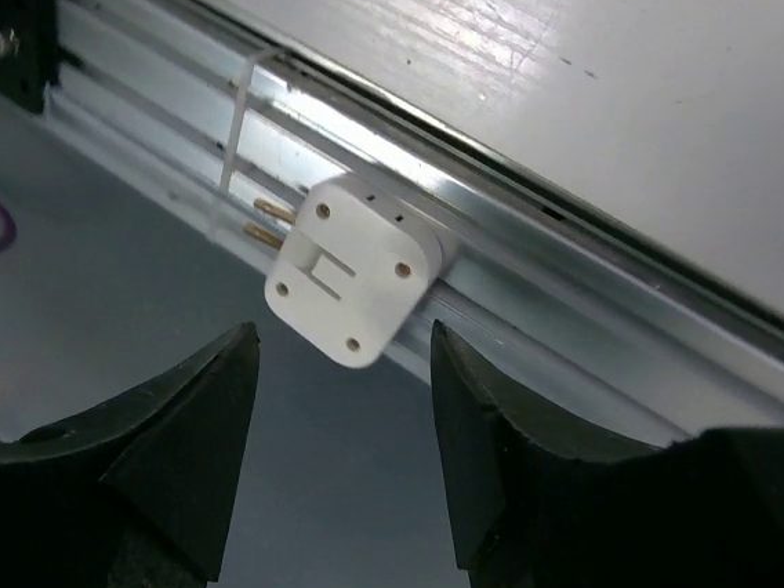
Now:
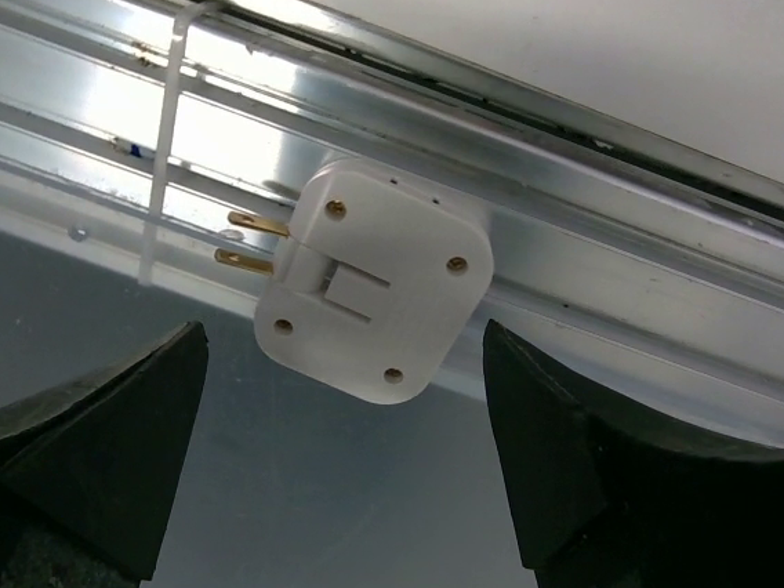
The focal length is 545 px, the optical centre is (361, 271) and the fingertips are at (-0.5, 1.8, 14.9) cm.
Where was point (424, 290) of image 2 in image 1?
[378, 283]
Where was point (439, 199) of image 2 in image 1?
[403, 216]
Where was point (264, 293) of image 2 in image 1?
[274, 262]
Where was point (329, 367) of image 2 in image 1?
[309, 328]
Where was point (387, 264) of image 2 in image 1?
[354, 259]
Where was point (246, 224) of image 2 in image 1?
[266, 210]
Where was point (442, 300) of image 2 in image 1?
[391, 294]
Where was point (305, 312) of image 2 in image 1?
[298, 282]
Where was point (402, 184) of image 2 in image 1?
[377, 200]
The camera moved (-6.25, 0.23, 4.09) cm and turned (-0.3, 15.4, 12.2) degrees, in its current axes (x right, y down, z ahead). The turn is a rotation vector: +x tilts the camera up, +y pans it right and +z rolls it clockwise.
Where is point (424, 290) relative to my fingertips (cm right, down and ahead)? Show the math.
In image 1: (378, 283)
Lens distortion: small
Without the rotation = (378, 283) rotated by (0.3, -15.4, -12.2) degrees = (232, 292)
Disparity in x = 232 - 424 = -192 px
Pixels from centre = 232 - 361 = -129 px
Depth = (focal length · move right - pixels from centre · move ahead) / disparity = (545 · (-6.25) - (-129) · 4.09) / (-192) = (-3406.25 - (-527.61)) / (-192) = -2878.64 / (-192) = 15.0 cm
Right of the camera = (x - centre x) · depth / focal length = (424 - 361) · 15.0 / 545 = 1.7 cm
Down from the camera = (y - centre y) · depth / focal length = (290 - 271) · 15.0 / 545 = 0.5 cm
Offset = (right, down, depth) - fingertips = (1.7, 0.5, 15.0) - (-0.5, 1.8, 14.9) = (2.2, -1.3, 0.1) cm
Between the fingers? maybe
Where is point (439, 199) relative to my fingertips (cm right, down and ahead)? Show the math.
In image 1: (403, 216)
Lens distortion: small
Without the rotation = (403, 216) rotated by (0.3, -15.4, -12.2) degrees = (243, 220)
Disparity in x = 243 - 439 = -196 px
Pixels from centre = 243 - 361 = -118 px
Depth = (focal length · move right - pixels from centre · move ahead) / disparity = (545 · (-6.25) - (-118) · 4.09) / (-196) = (-3406.25 - (-482.62)) / (-196) = -2923.63 / (-196) = 14.9 cm
Right of the camera = (x - centre x) · depth / focal length = (439 - 361) · 14.9 / 545 = 2.1 cm
Down from the camera = (y - centre y) · depth / focal length = (199 - 271) · 14.9 / 545 = -2.0 cm
Offset = (right, down, depth) - fingertips = (2.1, -2.0, 14.9) - (-0.5, 1.8, 14.9) = (2.6, -3.8, 0.0) cm
Between the fingers? no
